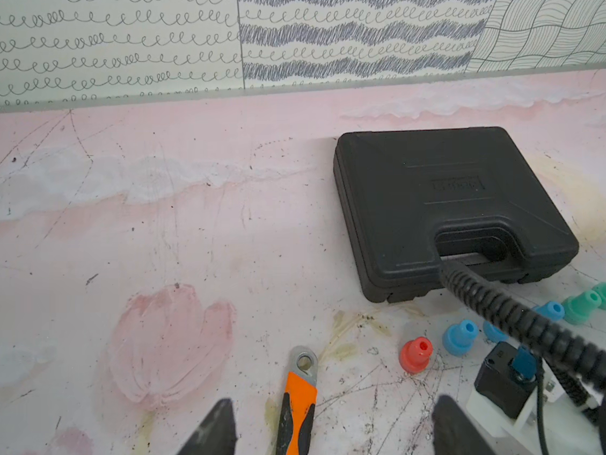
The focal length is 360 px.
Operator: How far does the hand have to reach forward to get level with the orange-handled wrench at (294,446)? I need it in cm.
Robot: 11.6 centimetres
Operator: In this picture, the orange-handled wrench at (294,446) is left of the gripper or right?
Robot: Left
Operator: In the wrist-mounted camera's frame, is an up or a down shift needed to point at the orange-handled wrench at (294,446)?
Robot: Down
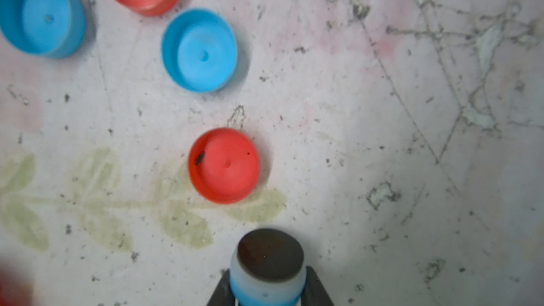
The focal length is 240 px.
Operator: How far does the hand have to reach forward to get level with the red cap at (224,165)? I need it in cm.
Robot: 1.7 centimetres
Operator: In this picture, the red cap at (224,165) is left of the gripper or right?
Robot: Left
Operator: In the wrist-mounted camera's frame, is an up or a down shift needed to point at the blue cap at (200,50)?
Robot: Up
